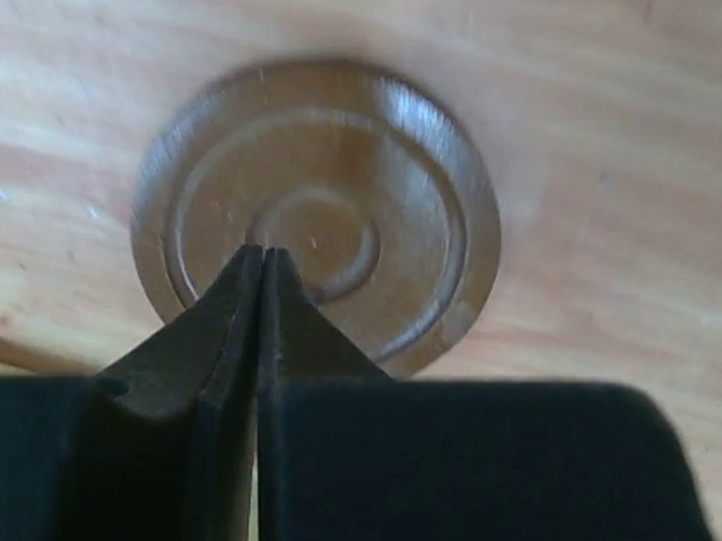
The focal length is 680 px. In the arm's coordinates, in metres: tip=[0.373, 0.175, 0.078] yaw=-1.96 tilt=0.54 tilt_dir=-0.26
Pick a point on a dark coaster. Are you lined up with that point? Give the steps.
Dark coaster: at (322, 159)
Going straight down, the gripper lands at: (283, 185)
Offset right in the image ≈ 0.011 m
Offset up in the image ≈ 0.009 m
Image right, in the arm's axes = (cos(yaw), sin(yaw)) = (cos(-1.96), sin(-1.96)) = (-0.379, -0.925)
Image up, in the arm's axes = (-sin(yaw), cos(yaw)) = (0.925, -0.379)
Move = offset right × image right + offset up × image up = 0.011 × (-0.379, -0.925) + 0.009 × (0.925, -0.379) = (0.004, -0.014) m
Goal = tip + move = (0.373, 0.175) + (0.004, -0.014) = (0.377, 0.161) m
Length of the move = √(0.004² + (-0.014)²) = 0.015 m
Lined up (within 0.02 m)? 0.015 < 0.02, so yes
